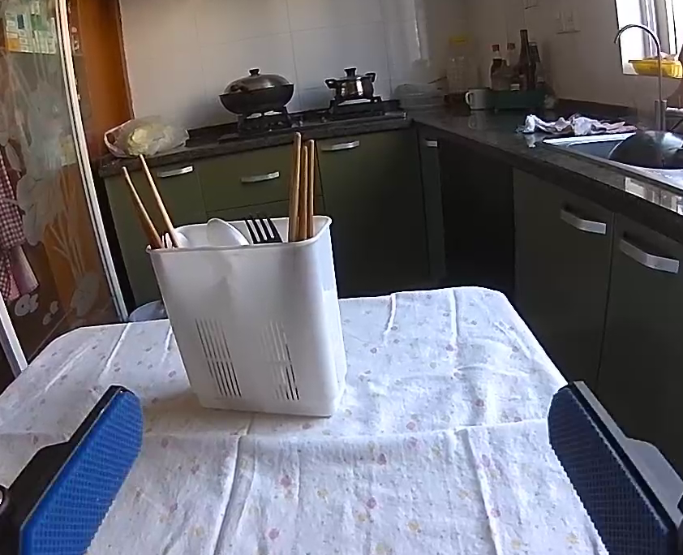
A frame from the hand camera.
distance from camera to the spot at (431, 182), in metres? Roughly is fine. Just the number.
1.82
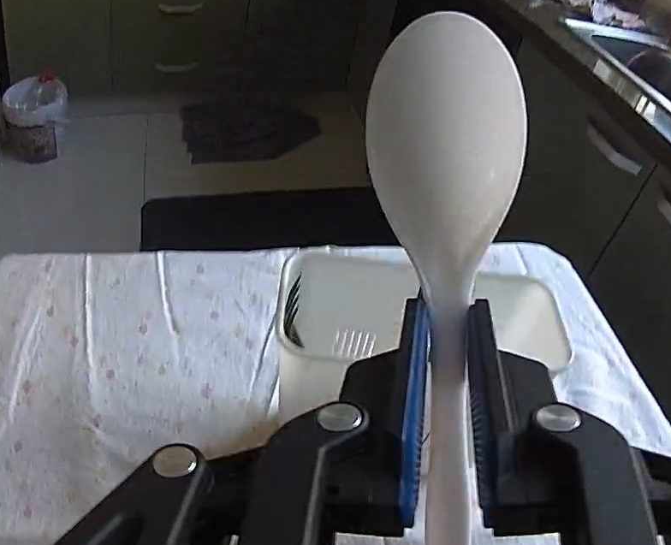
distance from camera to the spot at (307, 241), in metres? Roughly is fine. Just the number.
1.49
